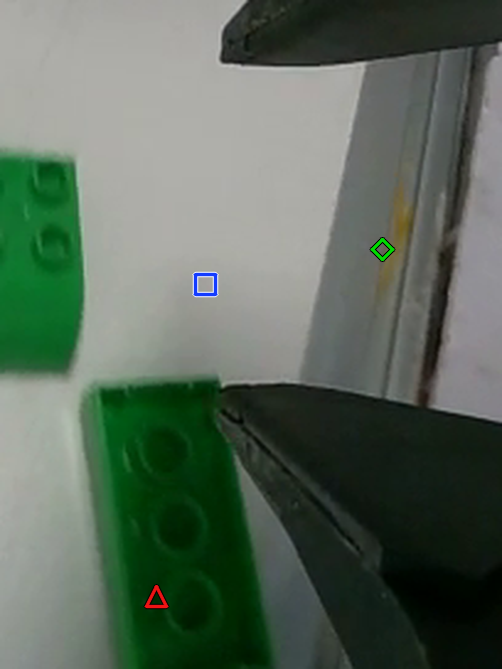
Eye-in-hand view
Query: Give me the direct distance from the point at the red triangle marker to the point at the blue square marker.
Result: About 79 mm.
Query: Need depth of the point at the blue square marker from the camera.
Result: About 250 mm.
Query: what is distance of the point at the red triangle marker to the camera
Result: About 209 mm.
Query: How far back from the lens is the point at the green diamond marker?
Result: About 285 mm.
